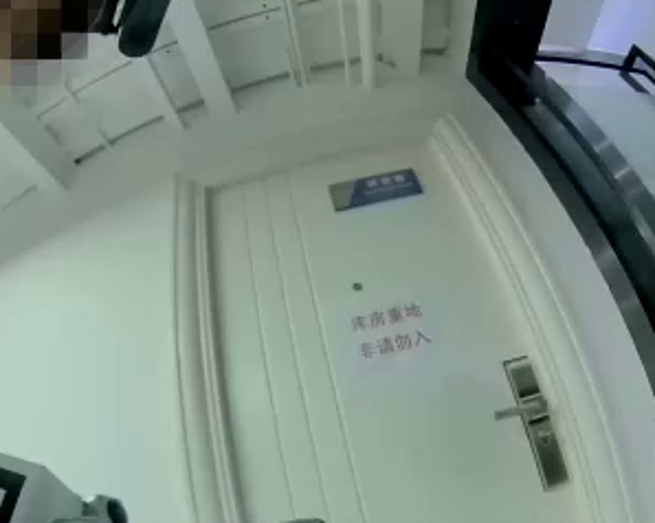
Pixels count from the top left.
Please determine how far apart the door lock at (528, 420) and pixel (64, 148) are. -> About 207.6 centimetres apart.
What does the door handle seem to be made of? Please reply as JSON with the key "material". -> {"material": "metal"}
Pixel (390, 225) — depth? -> About 97.9 centimetres.
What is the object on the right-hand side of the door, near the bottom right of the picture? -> It is a metal door handle mounted on a long plate.
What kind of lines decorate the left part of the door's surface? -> Straight parallel grooves running lengthwise
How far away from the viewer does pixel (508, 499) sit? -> Depth: 53.5 centimetres.
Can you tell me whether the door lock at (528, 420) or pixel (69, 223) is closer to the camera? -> Closer: the door lock at (528, 420)
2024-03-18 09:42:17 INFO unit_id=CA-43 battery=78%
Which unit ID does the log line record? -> The log line records the unit ID CA-43.
